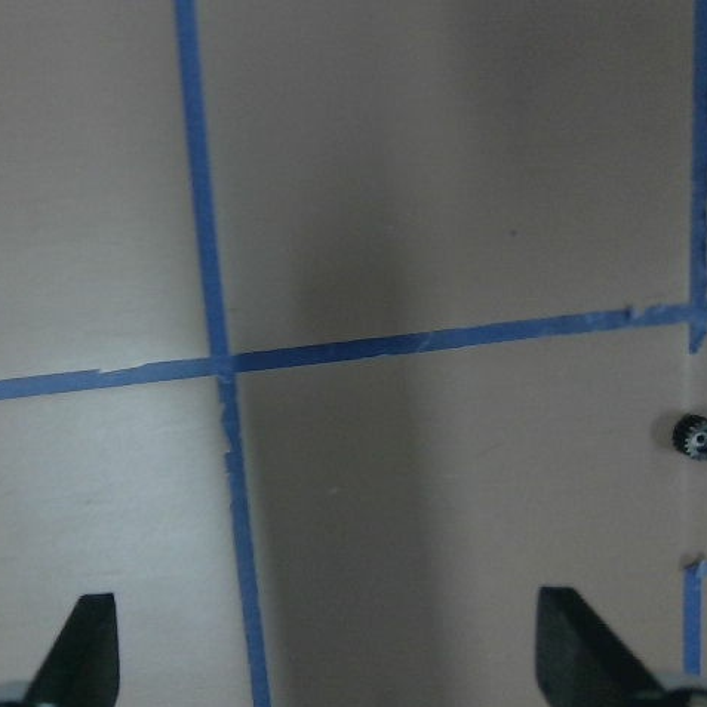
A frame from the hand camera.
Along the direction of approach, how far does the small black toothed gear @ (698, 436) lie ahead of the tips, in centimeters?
around 20.0 cm
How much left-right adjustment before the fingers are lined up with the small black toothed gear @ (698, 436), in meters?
right 0.210 m
